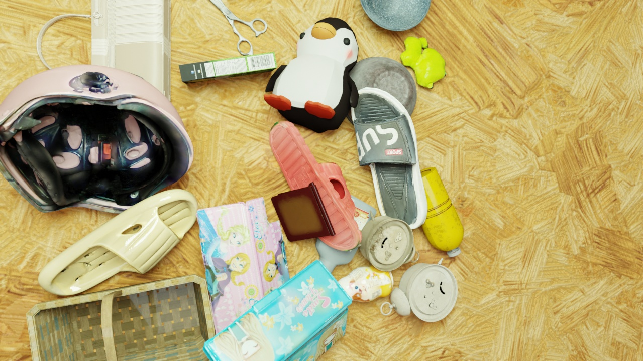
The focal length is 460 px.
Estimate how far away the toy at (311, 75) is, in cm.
78.3
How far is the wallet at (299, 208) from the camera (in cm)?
77.2
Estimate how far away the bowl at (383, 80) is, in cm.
82.3
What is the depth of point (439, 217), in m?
0.81
